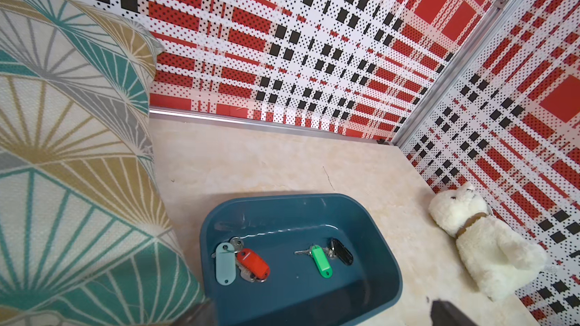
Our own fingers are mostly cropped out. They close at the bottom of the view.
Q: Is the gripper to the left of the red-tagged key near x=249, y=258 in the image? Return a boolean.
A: False
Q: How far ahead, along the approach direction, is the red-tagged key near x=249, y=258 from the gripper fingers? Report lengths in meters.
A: Around 0.165 m
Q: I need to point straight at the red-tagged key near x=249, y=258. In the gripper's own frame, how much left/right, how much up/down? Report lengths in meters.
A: Left: 0.092 m and down: 0.131 m
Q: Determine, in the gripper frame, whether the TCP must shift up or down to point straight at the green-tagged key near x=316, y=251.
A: Down
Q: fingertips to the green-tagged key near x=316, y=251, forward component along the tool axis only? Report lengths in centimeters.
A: Around 21.2 cm
